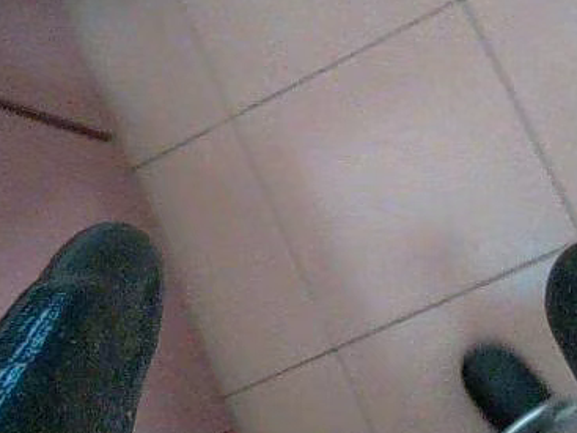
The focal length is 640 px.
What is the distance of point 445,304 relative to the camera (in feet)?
2.324

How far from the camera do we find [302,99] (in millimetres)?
741

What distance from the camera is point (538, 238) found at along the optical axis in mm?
683

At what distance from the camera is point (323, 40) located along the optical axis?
71.3 centimetres

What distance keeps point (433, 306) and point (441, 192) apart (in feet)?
0.416

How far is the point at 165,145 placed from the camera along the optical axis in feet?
2.467

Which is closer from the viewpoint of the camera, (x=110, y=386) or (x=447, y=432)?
(x=110, y=386)

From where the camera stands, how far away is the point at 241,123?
0.762 meters

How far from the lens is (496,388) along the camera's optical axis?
2.216 ft

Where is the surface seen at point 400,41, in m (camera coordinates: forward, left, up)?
(0.716, -0.126, 0.196)

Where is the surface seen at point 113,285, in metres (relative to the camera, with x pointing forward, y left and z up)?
(0.085, 0.023, -0.009)

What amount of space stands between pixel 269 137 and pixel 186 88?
11.2cm

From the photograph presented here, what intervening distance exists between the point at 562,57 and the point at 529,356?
12.75 inches

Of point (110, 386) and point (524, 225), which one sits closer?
point (110, 386)

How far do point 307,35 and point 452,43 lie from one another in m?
0.161

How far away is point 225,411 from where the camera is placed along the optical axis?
0.750 metres

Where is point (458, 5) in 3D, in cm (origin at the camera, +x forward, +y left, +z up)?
(69.2, -18.6, 23.1)

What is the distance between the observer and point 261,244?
0.761 metres

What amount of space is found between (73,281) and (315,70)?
26.13 inches

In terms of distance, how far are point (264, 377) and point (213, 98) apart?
0.332m
